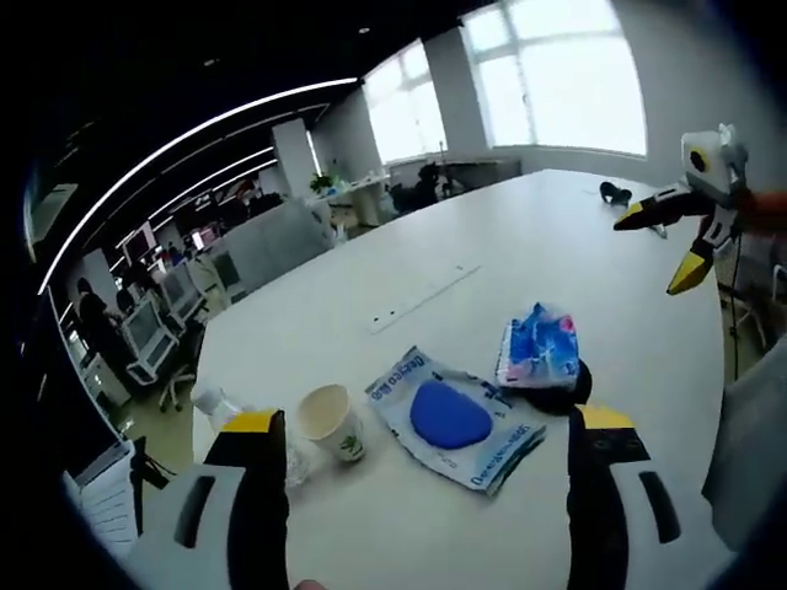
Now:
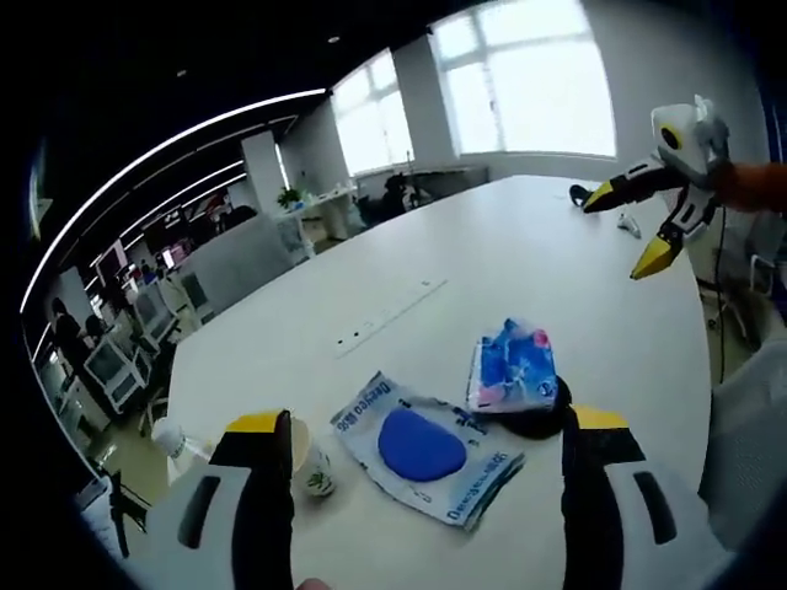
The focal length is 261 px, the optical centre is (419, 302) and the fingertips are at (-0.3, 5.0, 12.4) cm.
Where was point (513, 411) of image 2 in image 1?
[538, 387]
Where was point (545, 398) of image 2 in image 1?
[568, 377]
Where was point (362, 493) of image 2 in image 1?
[391, 458]
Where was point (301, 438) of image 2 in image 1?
[339, 402]
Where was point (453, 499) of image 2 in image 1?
[477, 466]
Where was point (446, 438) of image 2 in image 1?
[474, 409]
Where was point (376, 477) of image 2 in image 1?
[407, 443]
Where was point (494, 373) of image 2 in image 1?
[523, 352]
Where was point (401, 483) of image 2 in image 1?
[430, 450]
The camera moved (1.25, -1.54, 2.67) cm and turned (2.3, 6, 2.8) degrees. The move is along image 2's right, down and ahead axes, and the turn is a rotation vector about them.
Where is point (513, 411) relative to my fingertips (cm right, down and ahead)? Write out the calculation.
Same point in image 1: (538, 387)
Lens distortion: too large to triangulate
Depth by eye ~ 25.0 cm
Right of the camera ~ 10.2 cm
Down from the camera ~ 11.7 cm
Offset = (right, down, depth) - fingertips = (10.2, 11.7, 25.0) - (-0.3, 5.0, 12.4) = (10.5, 6.7, 12.6) cm
If I closed now, would that point be between the fingertips? no
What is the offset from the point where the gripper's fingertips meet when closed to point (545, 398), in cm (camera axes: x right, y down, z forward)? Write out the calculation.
Same point in image 1: (568, 377)
Lens distortion: too large to triangulate
Depth by eye ~ 23.6 cm
Right of the camera ~ 13.2 cm
Down from the camera ~ 10.0 cm
Offset = (right, down, depth) - fingertips = (13.2, 10.0, 23.6) - (-0.3, 5.0, 12.4) = (13.5, 5.0, 11.2) cm
If I closed now, would that point be between the fingertips? no
